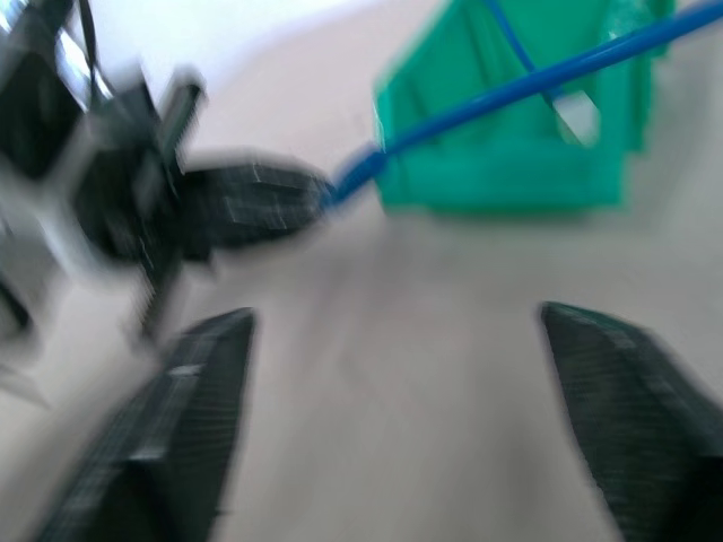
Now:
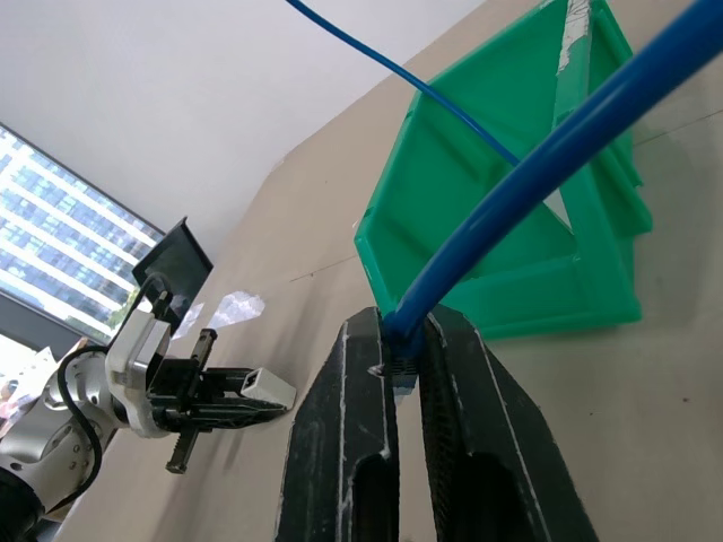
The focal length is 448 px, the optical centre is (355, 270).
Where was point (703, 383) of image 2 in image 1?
[634, 280]
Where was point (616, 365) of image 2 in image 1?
[564, 260]
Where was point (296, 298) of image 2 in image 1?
hidden
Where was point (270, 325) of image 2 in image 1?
hidden
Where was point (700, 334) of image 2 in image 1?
[642, 246]
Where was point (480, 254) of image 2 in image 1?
on the gripper
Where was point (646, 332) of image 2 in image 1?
[597, 239]
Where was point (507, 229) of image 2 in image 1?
on the gripper
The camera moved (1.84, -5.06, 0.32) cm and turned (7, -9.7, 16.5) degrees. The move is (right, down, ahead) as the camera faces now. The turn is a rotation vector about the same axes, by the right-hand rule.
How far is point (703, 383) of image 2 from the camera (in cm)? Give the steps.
Match in image 1: (634, 280)
Lens distortion: small
Corrected for the turn = (634, 280) rotated by (-7, 9.7, -16.5) degrees = (750, 237)
Shift in y = 237 - 383 = -146 px
Pixels from centre = 237 - 270 = -33 px
Depth = (focal length · move down - pixels from centre · move ahead) / shift = (448 · (-5.06) - (-33) · 0.32) / (-146) = (-2266.88 - (-10.56)) / (-146) = -2256.32 / (-146) = 15.5 cm
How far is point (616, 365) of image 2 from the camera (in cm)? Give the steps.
Match in image 1: (564, 260)
Lens distortion: small
Corrected for the turn = (564, 260) rotated by (-7, 9.7, -16.5) degrees = (658, 240)
Shift in y = 240 - 365 = -125 px
Pixels from centre = 240 - 270 = -30 px
Depth = (focal length · move down - pixels from centre · move ahead) / shift = (448 · (-5.06) - (-30) · 0.32) / (-125) = (-2266.88 - (-9.6)) / (-125) = -2257.28 / (-125) = 18.1 cm
